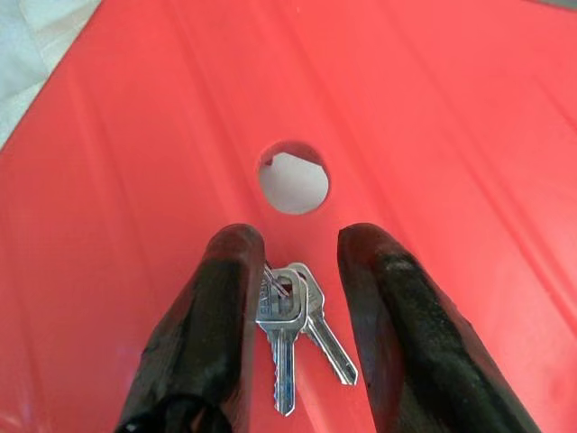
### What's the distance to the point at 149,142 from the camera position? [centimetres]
15.2

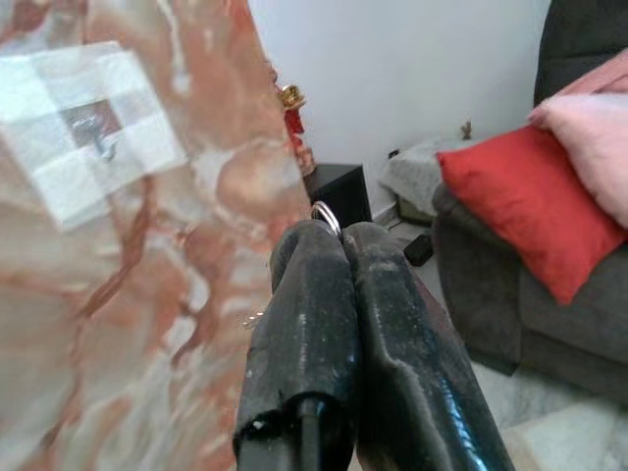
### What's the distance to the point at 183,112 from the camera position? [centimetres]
29.1

